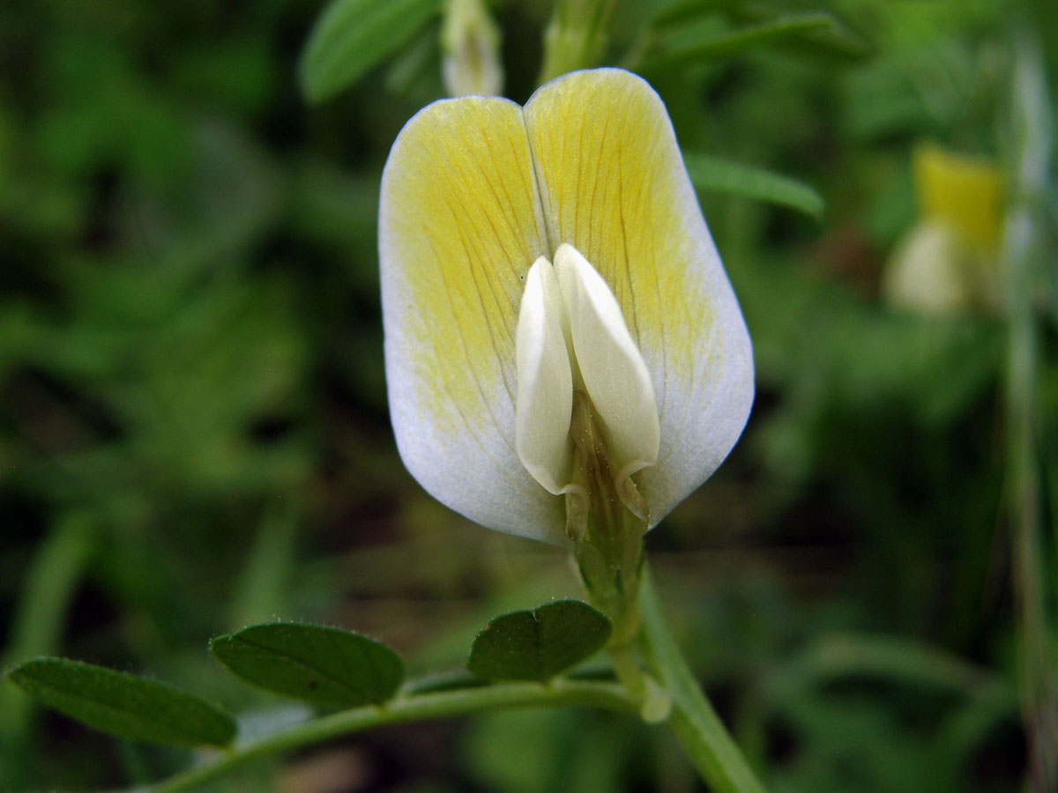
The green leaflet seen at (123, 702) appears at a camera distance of 7.8 centimetres.
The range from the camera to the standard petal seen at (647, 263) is 7.0 centimetres.
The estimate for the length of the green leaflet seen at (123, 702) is 1.2 centimetres.
